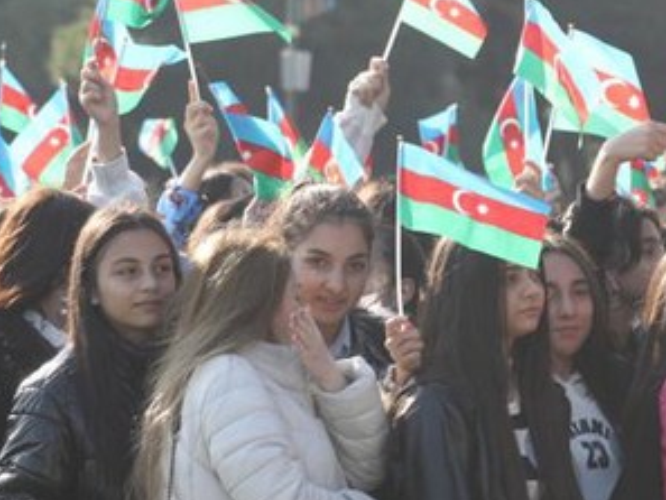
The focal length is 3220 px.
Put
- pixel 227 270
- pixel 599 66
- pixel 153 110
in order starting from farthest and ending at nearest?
pixel 153 110, pixel 599 66, pixel 227 270

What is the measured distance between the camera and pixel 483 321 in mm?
6554

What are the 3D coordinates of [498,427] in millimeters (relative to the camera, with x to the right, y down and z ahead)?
(330, 352, 6398)

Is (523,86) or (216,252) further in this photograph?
(523,86)

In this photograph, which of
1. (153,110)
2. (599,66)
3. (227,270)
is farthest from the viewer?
(153,110)

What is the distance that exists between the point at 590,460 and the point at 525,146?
2.76 meters

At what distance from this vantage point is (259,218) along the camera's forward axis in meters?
7.46

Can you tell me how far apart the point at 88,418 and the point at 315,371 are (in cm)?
47

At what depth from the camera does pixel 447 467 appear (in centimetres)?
631

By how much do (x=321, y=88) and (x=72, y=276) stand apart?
35.5m

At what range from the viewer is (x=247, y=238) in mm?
6257

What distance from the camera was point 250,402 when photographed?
19.9 ft

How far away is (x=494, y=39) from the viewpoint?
46132 millimetres

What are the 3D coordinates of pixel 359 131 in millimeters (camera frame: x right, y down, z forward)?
(80, -352, 9561)

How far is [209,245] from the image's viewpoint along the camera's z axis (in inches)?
247

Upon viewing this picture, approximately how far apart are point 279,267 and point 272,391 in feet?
0.82

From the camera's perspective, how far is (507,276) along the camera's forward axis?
6.65 meters

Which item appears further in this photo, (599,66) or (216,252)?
(599,66)

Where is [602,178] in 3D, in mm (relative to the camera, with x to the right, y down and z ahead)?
(646, -173, 7721)

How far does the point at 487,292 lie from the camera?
6582mm

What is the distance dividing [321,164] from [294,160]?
35 centimetres

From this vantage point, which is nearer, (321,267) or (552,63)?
(321,267)

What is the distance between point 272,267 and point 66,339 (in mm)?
791
